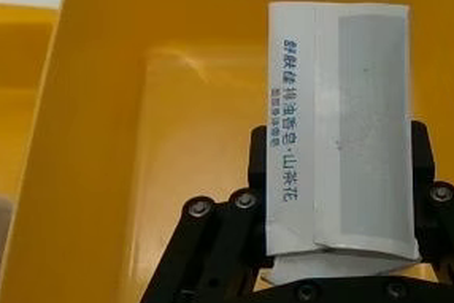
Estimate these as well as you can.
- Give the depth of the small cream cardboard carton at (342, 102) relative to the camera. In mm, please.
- Around 152 millimetres.
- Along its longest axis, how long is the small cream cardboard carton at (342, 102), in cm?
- Around 6.1 centimetres.
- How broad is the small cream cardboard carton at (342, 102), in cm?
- Around 3.5 centimetres.
